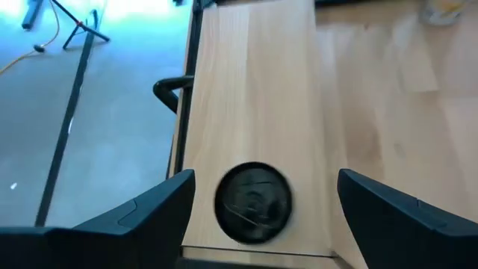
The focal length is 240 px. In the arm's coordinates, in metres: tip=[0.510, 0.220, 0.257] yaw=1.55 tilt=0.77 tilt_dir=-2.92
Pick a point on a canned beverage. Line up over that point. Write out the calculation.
Canned beverage: pixel (442, 11)
Spot straight below the gripper: (289, 219)
Gap right in the image ~ 0.253 m
Gap up in the image ~ 0.292 m
Image right, in the arm's axes = (cos(yaw), sin(yaw)) = (cos(1.55), sin(1.55)) = (0.021, 1.000)
Image up, in the arm's axes = (-sin(yaw), cos(yaw)) = (-1.000, 0.021)
Move = gap right * image right + gap up * image up = 0.253 * (0.021, 1.000) + 0.292 * (-1.000, 0.021) = (-0.287, 0.259) m
New position = tip + move = (0.510, 0.220) + (-0.287, 0.259) = (0.223, 0.479) m
Distance to move = sqrt((-0.287)**2 + 0.259**2) = 0.387 m
Lined up to begin with (within 0.02 m)? 0.387 >= 0.02, so no
